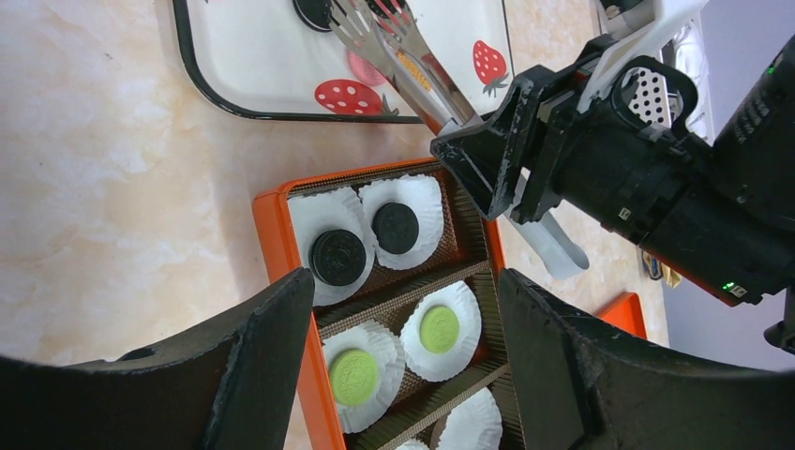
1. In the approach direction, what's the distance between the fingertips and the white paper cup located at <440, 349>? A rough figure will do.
0.08 m
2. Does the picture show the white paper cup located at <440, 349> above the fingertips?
no
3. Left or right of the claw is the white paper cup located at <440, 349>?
right
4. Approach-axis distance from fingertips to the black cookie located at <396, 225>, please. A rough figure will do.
0.15 m
